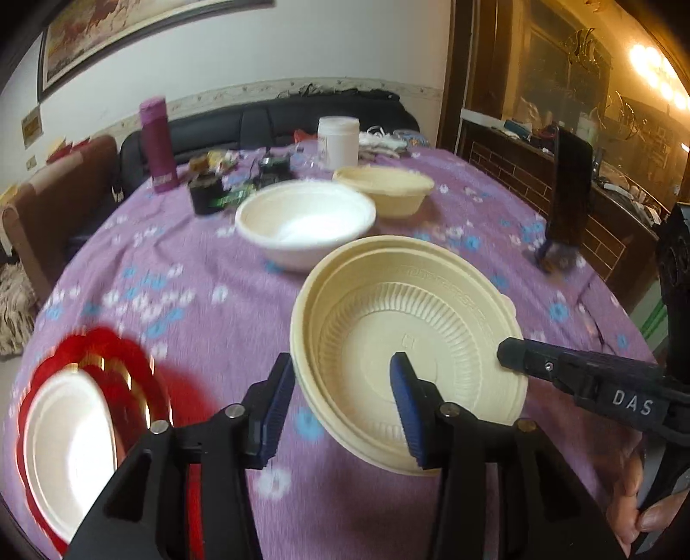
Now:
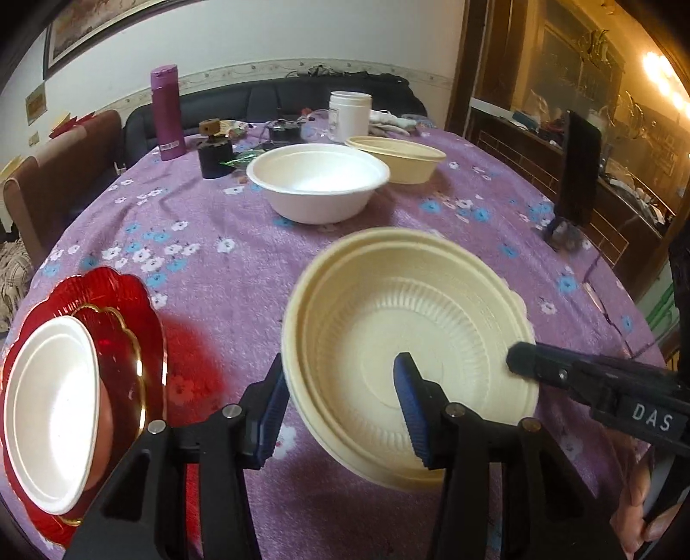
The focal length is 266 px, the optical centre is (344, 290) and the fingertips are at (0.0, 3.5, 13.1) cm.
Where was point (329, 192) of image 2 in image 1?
[315, 242]
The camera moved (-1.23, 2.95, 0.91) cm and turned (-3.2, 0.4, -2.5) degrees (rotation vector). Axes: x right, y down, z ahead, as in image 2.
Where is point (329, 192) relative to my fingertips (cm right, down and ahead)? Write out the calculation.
Match in image 1: (315, 242)
Lens distortion: too large to triangulate
Estimated depth ≈ 22.1 cm
Right of the camera ≈ -1.3 cm
Down from the camera ≈ -8.5 cm
Offset = (right, down, depth) - fingertips = (-1.3, -8.5, 22.1) - (0.0, 3.5, 13.1) = (-1.3, -12.0, 9.0) cm
If I closed now, would that point be between the fingertips? no
